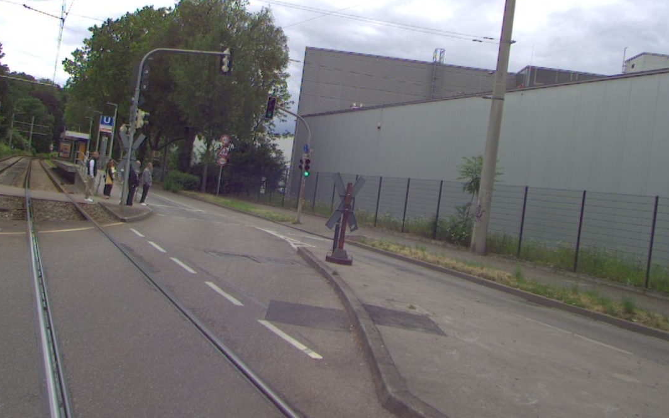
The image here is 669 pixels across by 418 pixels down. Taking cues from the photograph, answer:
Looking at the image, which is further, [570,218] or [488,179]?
[570,218]

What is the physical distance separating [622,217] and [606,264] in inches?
88.8

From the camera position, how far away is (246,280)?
9883 mm

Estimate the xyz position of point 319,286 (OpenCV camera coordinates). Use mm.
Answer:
(-256, 1266, 10538)

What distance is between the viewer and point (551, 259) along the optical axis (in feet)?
70.0

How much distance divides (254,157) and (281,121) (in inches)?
198

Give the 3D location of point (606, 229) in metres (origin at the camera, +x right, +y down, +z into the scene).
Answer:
(9.89, 0.70, 23.13)

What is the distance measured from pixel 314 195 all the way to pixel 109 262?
93.8 ft

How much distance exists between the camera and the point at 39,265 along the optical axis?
8293 mm

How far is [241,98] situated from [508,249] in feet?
85.9

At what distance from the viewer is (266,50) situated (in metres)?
50.4

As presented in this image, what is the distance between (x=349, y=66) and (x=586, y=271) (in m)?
33.2

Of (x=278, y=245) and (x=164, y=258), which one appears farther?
(x=278, y=245)

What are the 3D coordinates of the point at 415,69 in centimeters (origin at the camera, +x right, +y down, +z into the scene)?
(643, -1076, 4958)

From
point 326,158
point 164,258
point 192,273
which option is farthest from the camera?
point 326,158

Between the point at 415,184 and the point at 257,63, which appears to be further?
the point at 257,63

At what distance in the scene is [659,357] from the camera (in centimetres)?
950

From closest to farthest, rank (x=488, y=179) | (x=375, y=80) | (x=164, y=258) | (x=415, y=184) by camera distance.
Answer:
1. (x=164, y=258)
2. (x=488, y=179)
3. (x=415, y=184)
4. (x=375, y=80)

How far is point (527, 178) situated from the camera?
88.2ft

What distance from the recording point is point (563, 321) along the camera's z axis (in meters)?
11.8

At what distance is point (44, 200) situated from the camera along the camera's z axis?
20.1 meters

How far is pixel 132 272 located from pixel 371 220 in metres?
23.5

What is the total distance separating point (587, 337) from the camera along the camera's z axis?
1018 centimetres
